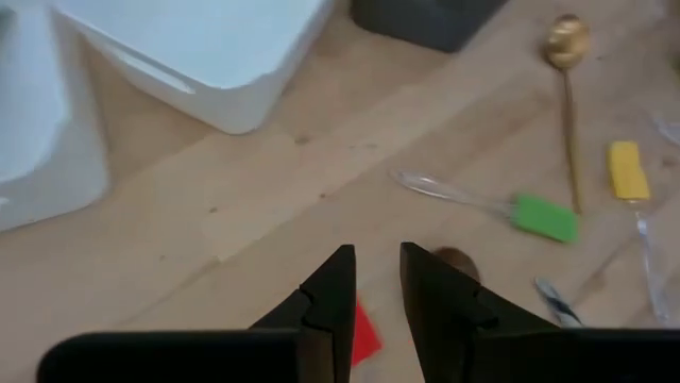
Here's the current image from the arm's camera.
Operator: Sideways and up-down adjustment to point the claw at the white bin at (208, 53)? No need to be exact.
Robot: 0.12 m left / 0.07 m up
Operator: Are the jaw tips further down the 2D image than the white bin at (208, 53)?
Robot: yes
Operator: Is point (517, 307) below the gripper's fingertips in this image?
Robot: yes
